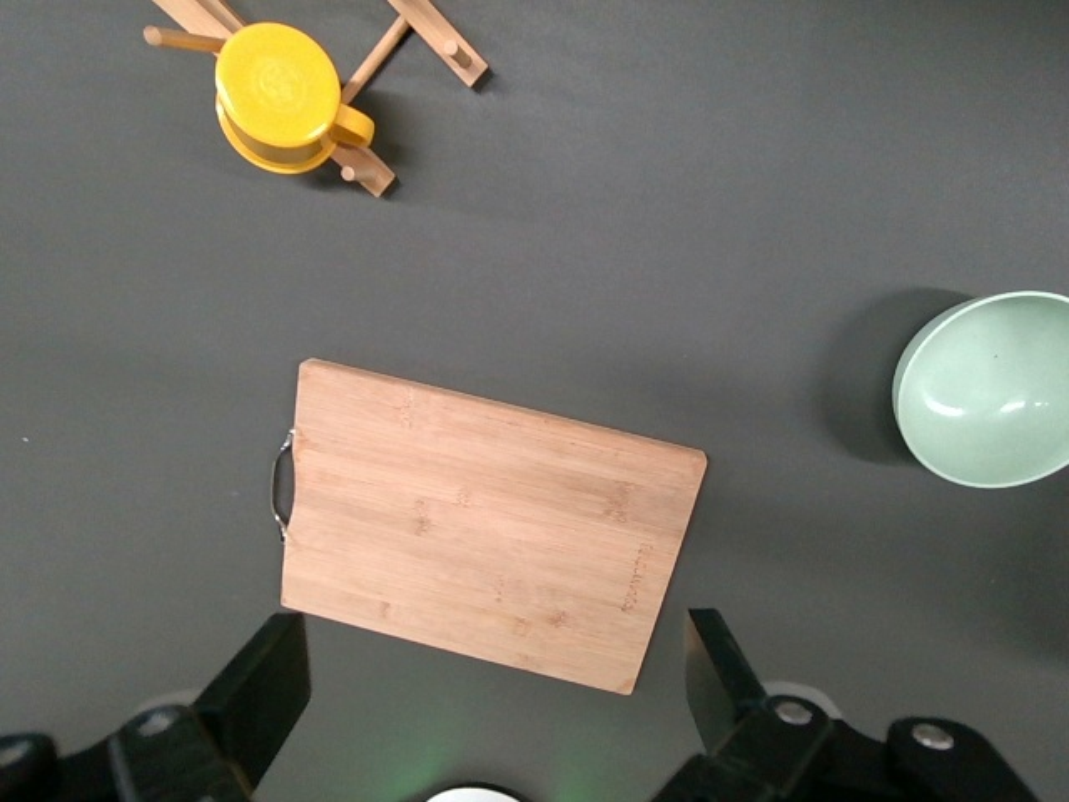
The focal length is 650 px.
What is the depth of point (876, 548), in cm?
52.1
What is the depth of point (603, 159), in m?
0.453
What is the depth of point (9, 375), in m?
0.563
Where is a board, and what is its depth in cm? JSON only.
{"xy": [485, 527], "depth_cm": 54.0}
